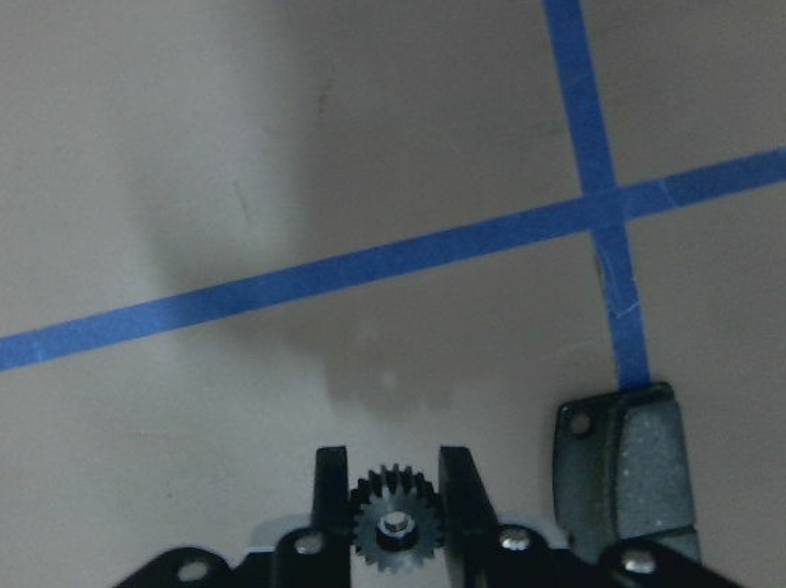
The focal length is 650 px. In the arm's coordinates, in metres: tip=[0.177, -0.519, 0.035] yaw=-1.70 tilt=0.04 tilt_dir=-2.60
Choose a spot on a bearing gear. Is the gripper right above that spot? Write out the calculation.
Bearing gear: pixel (396, 504)
Spot straight below the gripper: (392, 487)
Gap right in the picture: about 0.000 m
Gap up in the picture: about 0.001 m
Picture right, in the arm's axes = (cos(yaw), sin(yaw)) = (cos(-1.70), sin(-1.70)) = (-0.129, -0.992)
Picture up, in the arm's axes = (-sin(yaw), cos(yaw)) = (0.992, -0.129)
Move = gap right * picture right + gap up * picture up = 0.000 * (-0.129, -0.992) + 0.001 * (0.992, -0.129) = (0.001, 0.000) m
Target = tip + move = (0.177, -0.519) + (0.001, 0.000) = (0.178, -0.519) m
Length of the move = sqrt(0.001^2 + 0.000^2) = 0.001 m
Lined up (within 0.02 m)? 0.001 < 0.02, so yes
